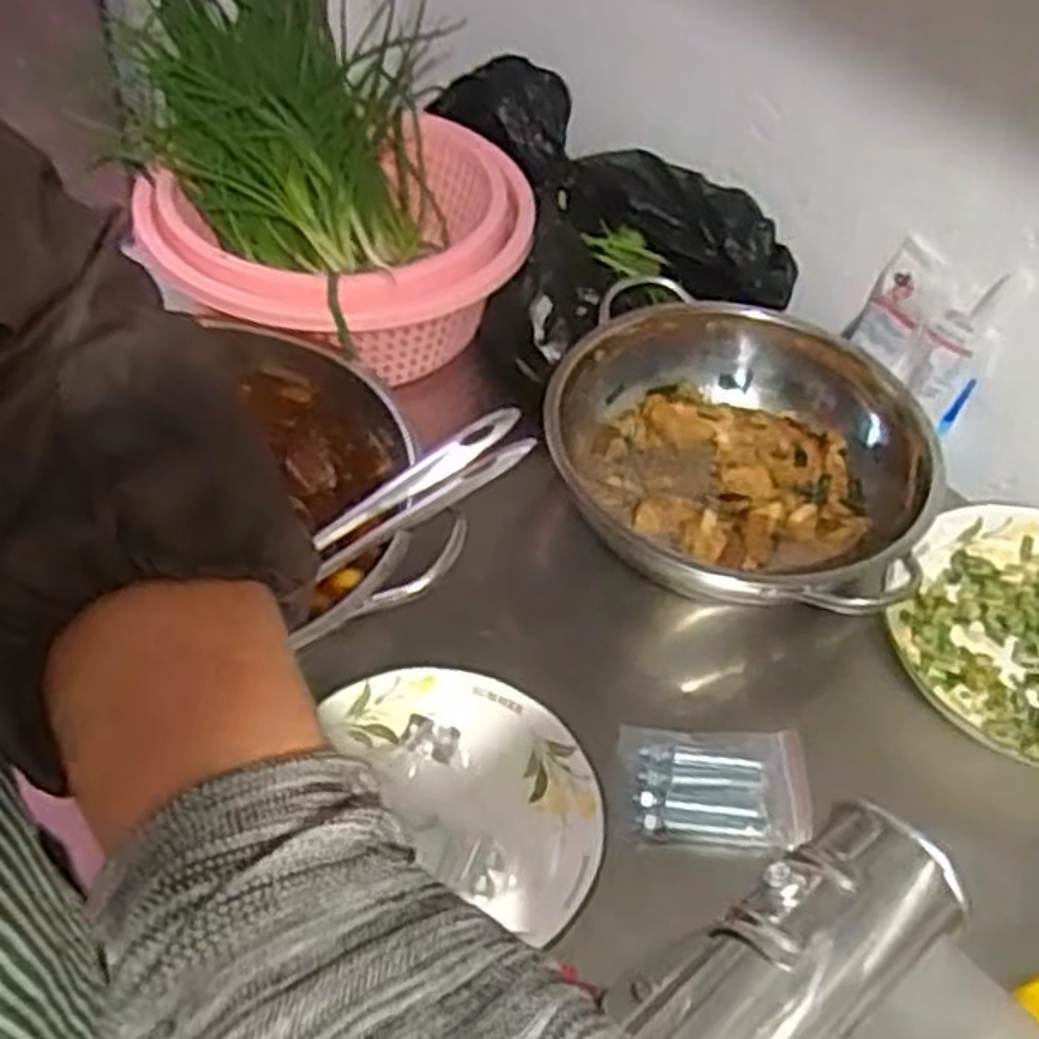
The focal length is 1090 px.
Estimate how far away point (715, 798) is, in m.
0.615
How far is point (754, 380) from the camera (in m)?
0.717
